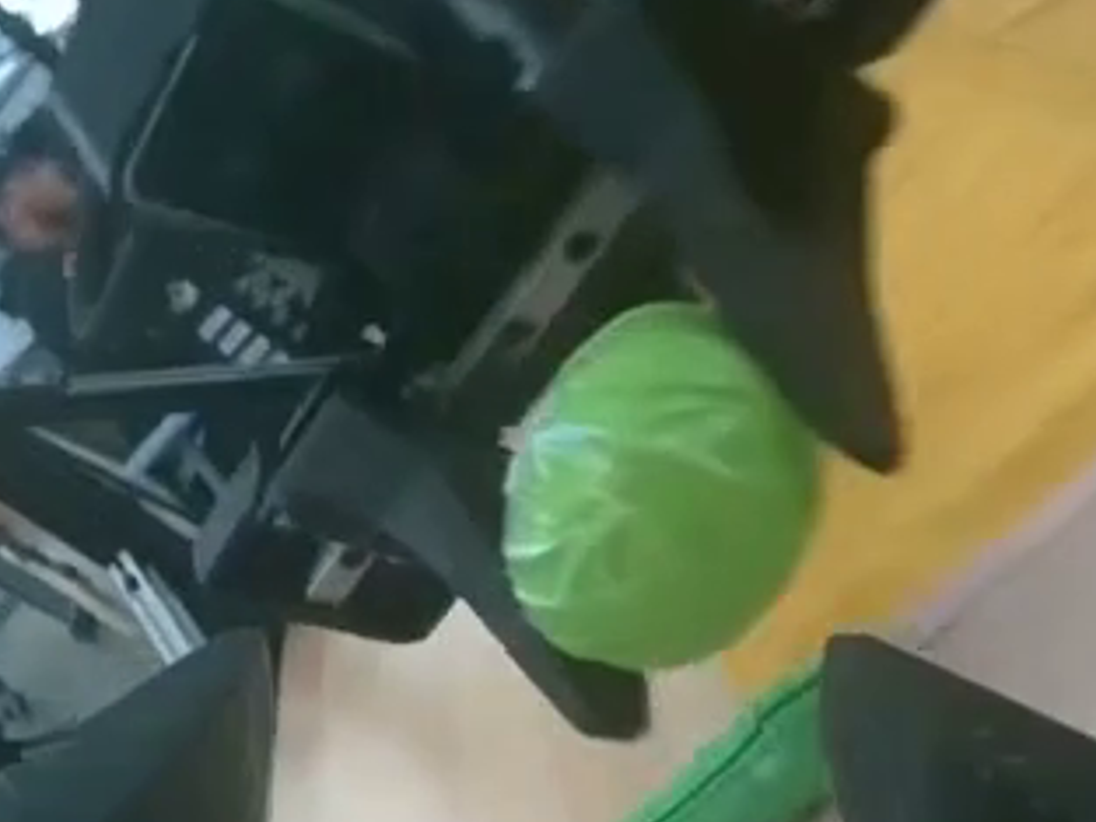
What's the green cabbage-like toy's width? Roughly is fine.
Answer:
The green cabbage-like toy: about 4 centimeters.
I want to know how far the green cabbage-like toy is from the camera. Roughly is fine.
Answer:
Approximately 14 centimeters.
